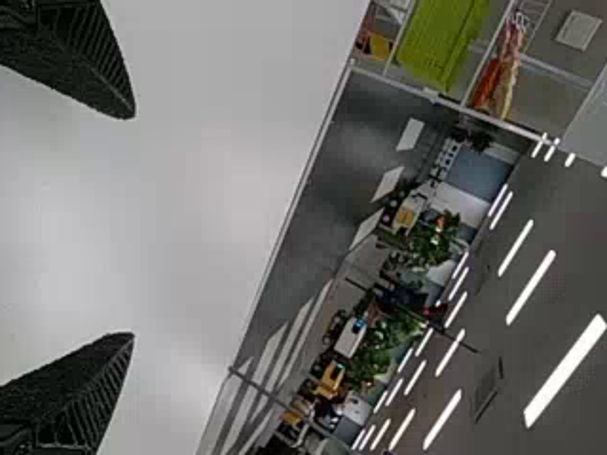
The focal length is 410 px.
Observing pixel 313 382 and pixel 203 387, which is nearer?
pixel 203 387

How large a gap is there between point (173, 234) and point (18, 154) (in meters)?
0.179

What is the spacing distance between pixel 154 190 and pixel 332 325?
26.830 feet

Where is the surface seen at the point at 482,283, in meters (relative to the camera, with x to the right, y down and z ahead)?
(3.704, 1.160, 8.511)

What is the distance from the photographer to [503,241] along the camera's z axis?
8524mm

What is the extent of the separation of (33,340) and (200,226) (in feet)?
0.590

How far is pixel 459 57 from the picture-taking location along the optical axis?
134.0 centimetres

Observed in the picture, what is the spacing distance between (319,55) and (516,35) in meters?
1.021

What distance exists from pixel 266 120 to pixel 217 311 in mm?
285

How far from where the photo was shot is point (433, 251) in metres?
8.625

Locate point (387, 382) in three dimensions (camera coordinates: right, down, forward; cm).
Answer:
(176.1, 323.8, 860.1)

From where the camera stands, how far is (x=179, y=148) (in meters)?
0.337

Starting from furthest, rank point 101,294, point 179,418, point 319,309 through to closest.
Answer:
1. point 319,309
2. point 179,418
3. point 101,294

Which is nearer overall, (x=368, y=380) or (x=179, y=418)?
(x=179, y=418)

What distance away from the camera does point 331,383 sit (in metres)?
8.092

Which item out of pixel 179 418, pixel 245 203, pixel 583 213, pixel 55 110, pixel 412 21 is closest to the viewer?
pixel 55 110

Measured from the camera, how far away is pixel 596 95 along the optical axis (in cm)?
133.9

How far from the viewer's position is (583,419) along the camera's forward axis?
3171 mm

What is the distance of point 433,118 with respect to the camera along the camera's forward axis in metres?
7.979

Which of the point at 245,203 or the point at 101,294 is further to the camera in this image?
the point at 245,203

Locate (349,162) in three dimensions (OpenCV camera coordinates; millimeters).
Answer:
(478, -677, 4259)

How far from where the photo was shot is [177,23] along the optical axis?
27.2 centimetres

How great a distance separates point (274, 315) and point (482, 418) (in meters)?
2.842
